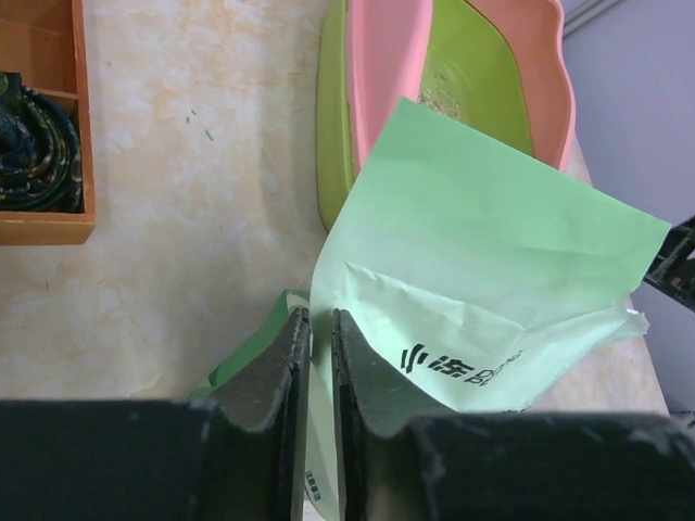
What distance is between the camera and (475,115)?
0.64m

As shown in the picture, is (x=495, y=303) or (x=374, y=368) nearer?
(x=374, y=368)

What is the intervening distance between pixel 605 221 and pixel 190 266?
0.971 ft

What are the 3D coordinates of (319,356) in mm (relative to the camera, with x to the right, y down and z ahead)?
(-9, 30, 144)

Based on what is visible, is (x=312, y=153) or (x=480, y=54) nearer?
(x=312, y=153)

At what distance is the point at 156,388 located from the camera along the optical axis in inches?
13.00

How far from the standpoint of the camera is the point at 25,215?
0.26 m

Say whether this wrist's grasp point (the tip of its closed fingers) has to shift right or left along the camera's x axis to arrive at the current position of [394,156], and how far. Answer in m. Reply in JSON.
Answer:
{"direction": "right", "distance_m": 0.022}

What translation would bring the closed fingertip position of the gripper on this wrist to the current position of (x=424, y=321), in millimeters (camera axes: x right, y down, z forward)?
(35, 2, 15)

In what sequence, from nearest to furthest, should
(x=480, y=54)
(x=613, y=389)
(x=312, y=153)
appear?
(x=312, y=153) → (x=480, y=54) → (x=613, y=389)

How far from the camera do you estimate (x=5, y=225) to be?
26.2 cm

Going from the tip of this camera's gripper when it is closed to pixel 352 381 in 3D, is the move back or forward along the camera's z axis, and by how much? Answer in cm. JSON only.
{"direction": "back", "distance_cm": 6.0}

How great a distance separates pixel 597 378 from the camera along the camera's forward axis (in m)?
0.68

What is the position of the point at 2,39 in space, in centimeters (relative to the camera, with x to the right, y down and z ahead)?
(-24.9, -16.0, 32.1)

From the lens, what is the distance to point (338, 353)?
11.9cm

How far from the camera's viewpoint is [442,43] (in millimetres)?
622

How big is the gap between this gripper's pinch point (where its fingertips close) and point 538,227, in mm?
78

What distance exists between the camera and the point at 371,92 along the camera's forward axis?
399 millimetres

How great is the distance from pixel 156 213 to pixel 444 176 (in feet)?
0.93

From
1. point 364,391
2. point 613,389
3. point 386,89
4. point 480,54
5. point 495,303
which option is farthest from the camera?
point 613,389

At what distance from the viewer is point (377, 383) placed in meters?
0.09

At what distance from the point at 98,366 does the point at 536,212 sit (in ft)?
0.96

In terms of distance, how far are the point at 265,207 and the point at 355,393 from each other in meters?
0.36

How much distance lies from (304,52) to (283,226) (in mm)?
208

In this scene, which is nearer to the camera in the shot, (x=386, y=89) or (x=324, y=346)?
(x=324, y=346)

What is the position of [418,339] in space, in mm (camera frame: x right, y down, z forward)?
(25, 28, 167)

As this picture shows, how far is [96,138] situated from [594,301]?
34.9cm
